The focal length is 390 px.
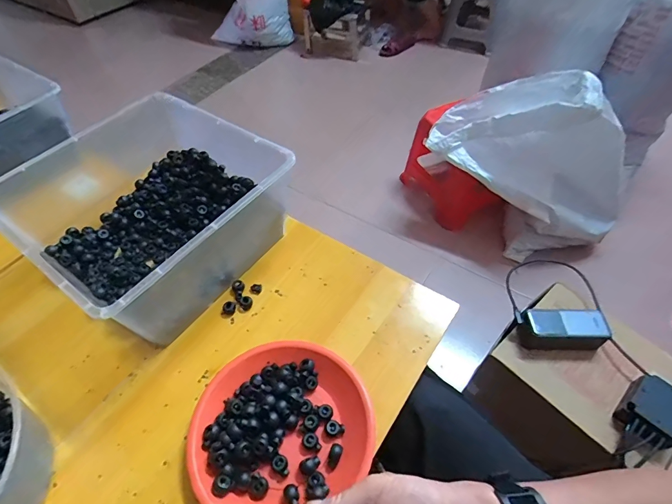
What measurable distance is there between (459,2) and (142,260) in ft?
5.47

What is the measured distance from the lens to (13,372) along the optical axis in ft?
1.61

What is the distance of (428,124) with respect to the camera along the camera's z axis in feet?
3.64

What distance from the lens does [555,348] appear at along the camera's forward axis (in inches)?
26.65

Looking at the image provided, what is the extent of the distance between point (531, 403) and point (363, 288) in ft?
1.35

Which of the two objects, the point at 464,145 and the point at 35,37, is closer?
the point at 464,145

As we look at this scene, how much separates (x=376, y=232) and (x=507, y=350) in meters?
0.61

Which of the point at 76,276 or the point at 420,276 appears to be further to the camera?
the point at 420,276

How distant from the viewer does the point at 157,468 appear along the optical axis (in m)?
0.43

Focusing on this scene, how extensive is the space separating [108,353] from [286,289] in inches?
9.45

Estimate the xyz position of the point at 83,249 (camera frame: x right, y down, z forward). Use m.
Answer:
(-0.365, -0.003, 0.569)

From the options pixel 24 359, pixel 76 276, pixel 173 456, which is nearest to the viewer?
pixel 173 456

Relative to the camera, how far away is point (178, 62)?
2005mm

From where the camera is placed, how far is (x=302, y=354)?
0.48 m

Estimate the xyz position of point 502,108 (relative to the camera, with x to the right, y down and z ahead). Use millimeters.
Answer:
(397, -342, 939)

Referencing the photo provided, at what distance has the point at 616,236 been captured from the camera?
3.579 ft

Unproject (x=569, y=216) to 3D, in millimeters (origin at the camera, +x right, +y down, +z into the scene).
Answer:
(618, -95, 1044)

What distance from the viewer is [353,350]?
0.51 meters

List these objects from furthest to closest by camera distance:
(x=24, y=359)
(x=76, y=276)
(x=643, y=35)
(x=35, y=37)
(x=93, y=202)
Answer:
(x=35, y=37)
(x=643, y=35)
(x=93, y=202)
(x=76, y=276)
(x=24, y=359)

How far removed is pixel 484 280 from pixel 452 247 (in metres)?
0.23

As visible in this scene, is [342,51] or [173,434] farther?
[342,51]

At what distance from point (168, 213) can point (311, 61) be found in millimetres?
1474

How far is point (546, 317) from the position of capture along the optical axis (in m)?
0.66
